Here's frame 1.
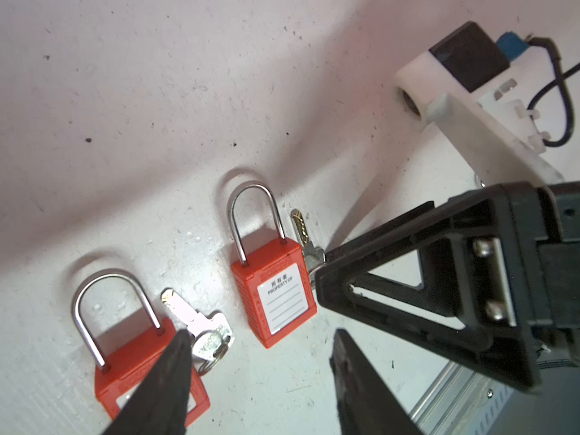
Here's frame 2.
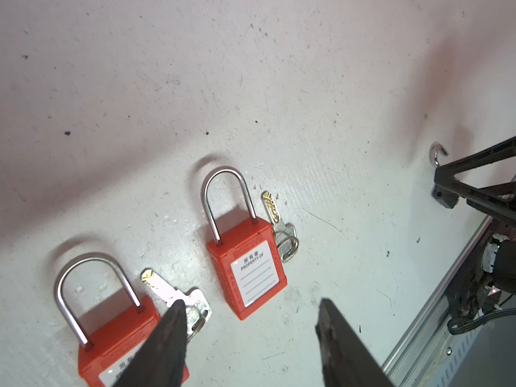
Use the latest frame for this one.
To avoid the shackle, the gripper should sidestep right.
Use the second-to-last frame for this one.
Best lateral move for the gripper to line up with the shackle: left.
